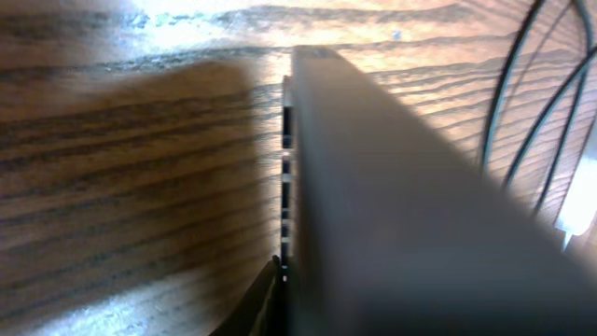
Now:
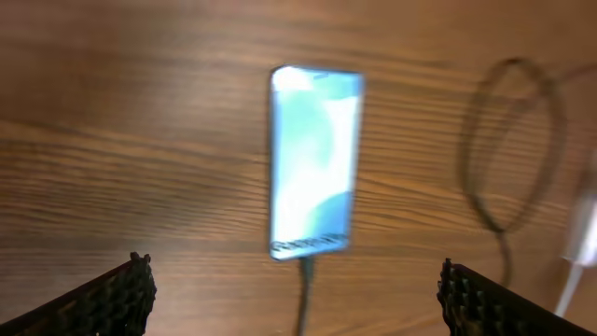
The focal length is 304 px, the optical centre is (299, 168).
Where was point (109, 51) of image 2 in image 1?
out of view
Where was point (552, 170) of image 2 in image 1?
[565, 138]
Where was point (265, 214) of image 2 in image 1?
out of view
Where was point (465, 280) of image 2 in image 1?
on the gripper
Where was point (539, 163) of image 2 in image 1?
[556, 136]
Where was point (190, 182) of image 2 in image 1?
out of view
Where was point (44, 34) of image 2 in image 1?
out of view
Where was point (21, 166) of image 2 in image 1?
out of view
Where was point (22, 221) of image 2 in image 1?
out of view
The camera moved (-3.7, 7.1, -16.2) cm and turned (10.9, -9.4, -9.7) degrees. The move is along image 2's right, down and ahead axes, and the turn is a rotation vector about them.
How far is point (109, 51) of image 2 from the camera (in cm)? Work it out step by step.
Match in image 1: out of view, so can't triangulate
Depth: about 18.4 cm
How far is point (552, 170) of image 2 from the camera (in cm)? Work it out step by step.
Match in image 1: (565, 138)
Lens distortion: small
Without the rotation = (565, 138) rotated by (-10.9, 9.4, 9.7) degrees = (670, 255)
Parallax in x = 670 - 552 = 118 px
Pixels from centre = 670 - 299 = 371 px
Depth = (focal length * move right - pixels from centre * move ahead) / parallax = (304 * (-3.7) - 371 * (-16.2)) / 118 = (-1124.8 - (-6010.2)) / 118 = 4885.4 / 118 = 41.4 cm
